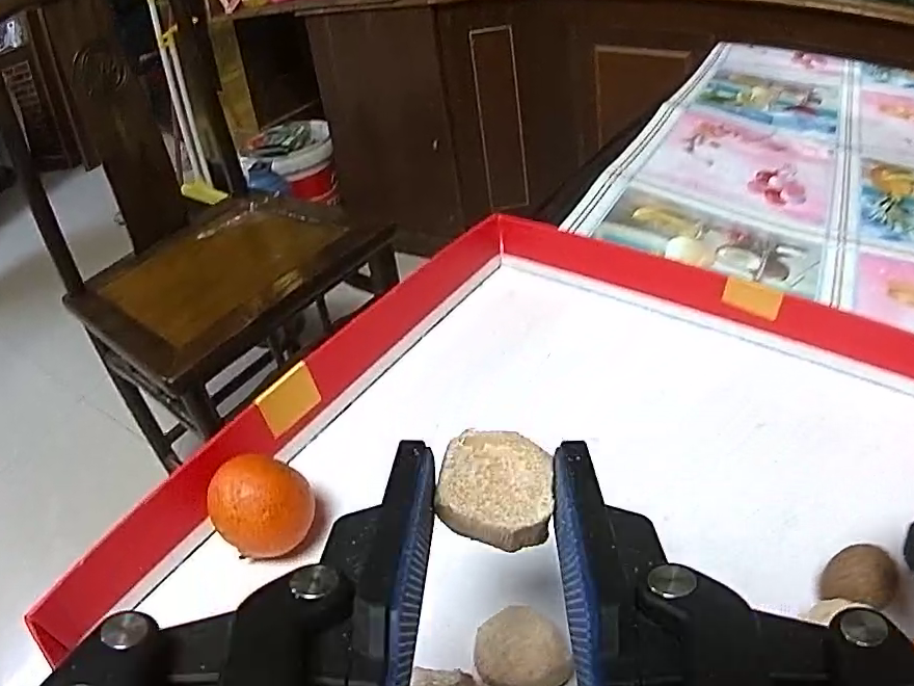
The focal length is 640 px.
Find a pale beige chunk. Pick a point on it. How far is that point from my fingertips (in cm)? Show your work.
Where the fingertips would meet: at (491, 461), depth ≈ 13.1 cm
Pale beige chunk: at (496, 478), depth ≈ 11.4 cm
Forward = object depth − fingertip depth = 11.4 − 13.1 = -1.7 cm
Right of the fingertips ≈ 0.1 cm
Down from the fingertips ≈ -0.1 cm
Straight-line distance = √(forward² + right² + down²) = √((-1.7)² + 0.1² + (-0.1)²) = 1.7 cm
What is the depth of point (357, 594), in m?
0.076
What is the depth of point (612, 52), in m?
1.336
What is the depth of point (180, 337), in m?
0.760
